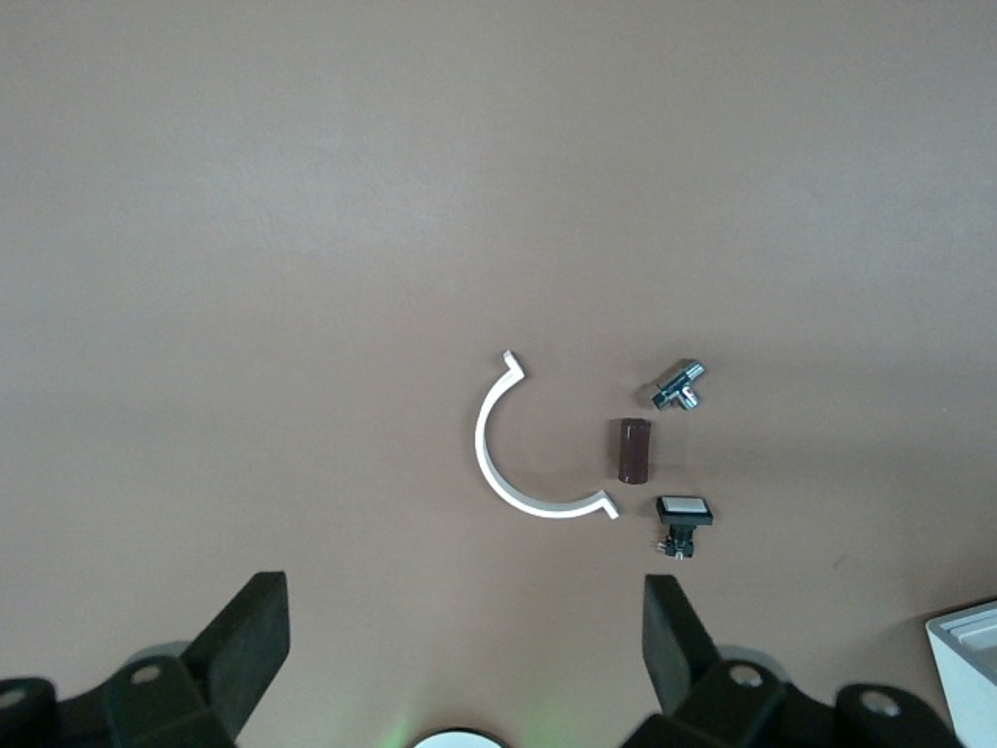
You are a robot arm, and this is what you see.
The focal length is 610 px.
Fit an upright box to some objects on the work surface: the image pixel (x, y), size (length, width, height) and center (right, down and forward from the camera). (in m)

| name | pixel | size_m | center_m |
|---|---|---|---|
| dark brown cylinder | [634, 438] | [0.061, 0.027, 0.025] | [0.135, 0.074, 0.604] |
| black electronic component | [683, 515] | [0.066, 0.051, 0.032] | [0.186, 0.158, 0.613] |
| white curved plastic part | [600, 501] | [0.194, 0.093, 0.022] | [0.030, 0.083, 0.613] |

